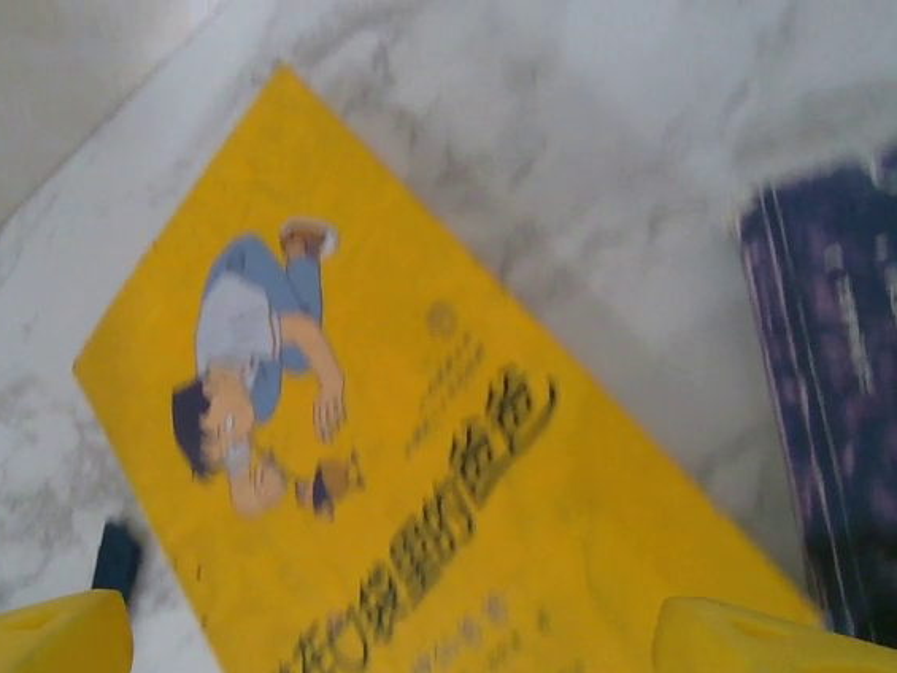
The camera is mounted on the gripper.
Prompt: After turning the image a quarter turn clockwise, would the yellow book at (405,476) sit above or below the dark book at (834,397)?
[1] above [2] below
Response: [1]

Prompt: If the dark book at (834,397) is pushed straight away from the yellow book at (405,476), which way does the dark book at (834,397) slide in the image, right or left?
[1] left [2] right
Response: [2]

